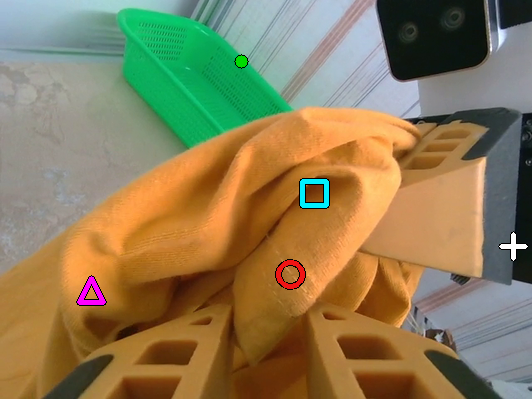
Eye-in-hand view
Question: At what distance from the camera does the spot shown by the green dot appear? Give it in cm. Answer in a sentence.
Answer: I'd say 68.6 cm.

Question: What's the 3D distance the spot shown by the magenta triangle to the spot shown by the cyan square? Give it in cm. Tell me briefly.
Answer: Looks like 5.9 cm.

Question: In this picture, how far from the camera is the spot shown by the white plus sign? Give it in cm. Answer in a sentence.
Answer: It's about 11.1 cm away.

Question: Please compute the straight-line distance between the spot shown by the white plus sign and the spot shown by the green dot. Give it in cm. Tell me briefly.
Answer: About 66.4 cm, straight-line.

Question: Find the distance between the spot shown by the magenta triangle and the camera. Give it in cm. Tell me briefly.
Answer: 7.8 cm from the camera.

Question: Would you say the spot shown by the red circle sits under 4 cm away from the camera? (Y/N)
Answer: N

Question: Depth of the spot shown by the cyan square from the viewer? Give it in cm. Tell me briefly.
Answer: Estimated at 8.1 cm.

